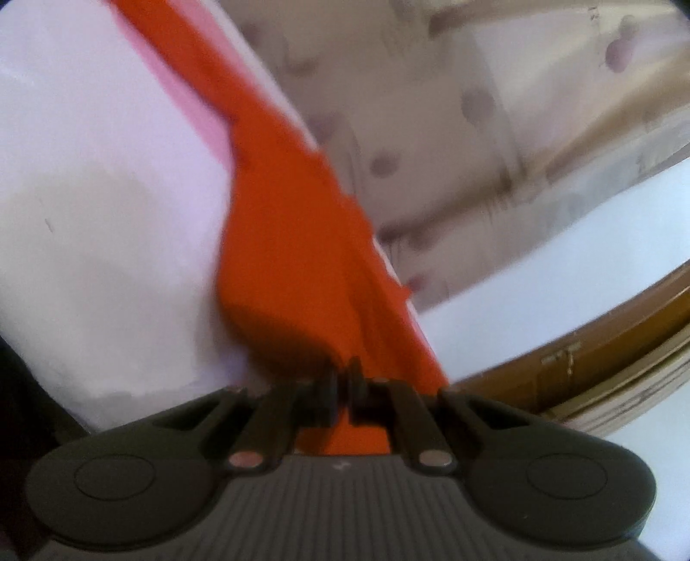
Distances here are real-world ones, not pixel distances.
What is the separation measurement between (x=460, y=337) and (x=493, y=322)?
0.352 ft

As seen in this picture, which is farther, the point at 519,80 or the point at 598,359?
the point at 598,359

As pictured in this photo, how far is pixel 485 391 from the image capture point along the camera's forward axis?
3.511 feet

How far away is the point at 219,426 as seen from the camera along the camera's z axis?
0.242ft

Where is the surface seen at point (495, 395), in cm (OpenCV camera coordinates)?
(57.8, 39.7, 108.7)

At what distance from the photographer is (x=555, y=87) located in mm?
456

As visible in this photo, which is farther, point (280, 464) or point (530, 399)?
point (530, 399)

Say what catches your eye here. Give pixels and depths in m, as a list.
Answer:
- white bed (108,215): 0.126 m

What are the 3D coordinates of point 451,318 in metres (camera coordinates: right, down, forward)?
(0.294, 0.074, 0.846)

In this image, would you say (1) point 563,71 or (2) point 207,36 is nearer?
(2) point 207,36

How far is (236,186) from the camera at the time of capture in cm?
26.4

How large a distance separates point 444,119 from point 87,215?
60.3 centimetres

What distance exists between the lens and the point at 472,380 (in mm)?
1037

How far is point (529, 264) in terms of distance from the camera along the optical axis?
727mm

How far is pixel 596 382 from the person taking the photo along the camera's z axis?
103.0 cm

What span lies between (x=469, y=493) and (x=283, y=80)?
2.099 ft

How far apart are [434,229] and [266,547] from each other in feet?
2.23

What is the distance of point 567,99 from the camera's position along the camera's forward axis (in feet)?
1.53
